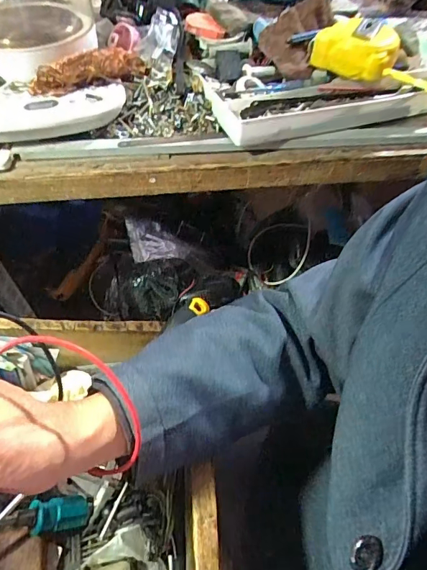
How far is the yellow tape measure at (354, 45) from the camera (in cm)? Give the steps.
Opposite edges: (310, 49), (400, 49)
Physical size: about 9.6 cm
Size in pixels = 400 - 310 = 90 px
Focal length: about 430 px
Depth = focal length * physical size / size in pixels = 430 * 9.6 / 90 = 45.9 cm
